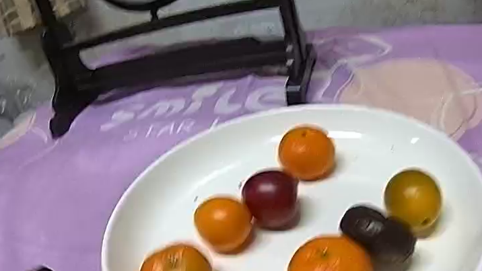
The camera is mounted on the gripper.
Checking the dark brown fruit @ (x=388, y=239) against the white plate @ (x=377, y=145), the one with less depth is the dark brown fruit.
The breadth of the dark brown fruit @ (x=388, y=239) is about 24 mm.
